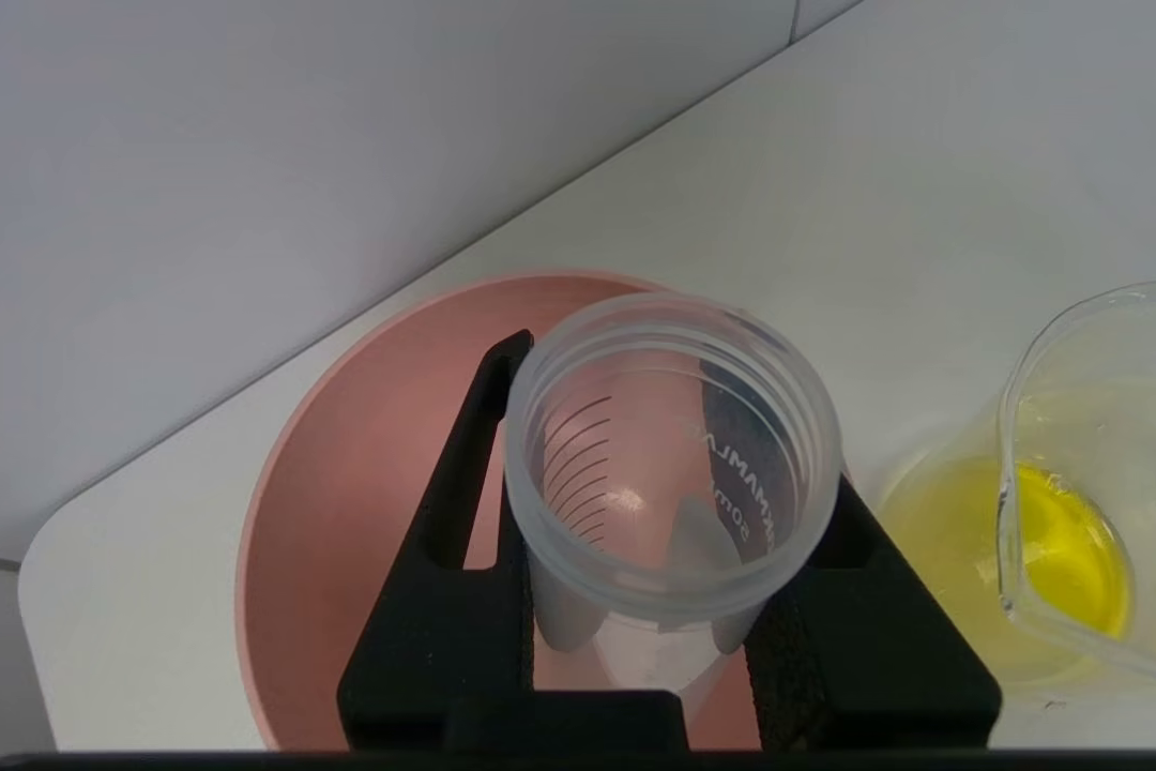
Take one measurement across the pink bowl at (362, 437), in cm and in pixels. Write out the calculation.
Physical span ≈ 12.5 cm
Edges: (246, 689), (524, 276)
Span in pixels = √((524 - 246)² + (689 - 276)²) = 498 px
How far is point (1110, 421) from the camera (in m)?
0.23
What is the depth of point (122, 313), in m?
0.22
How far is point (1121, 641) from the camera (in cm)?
20.7
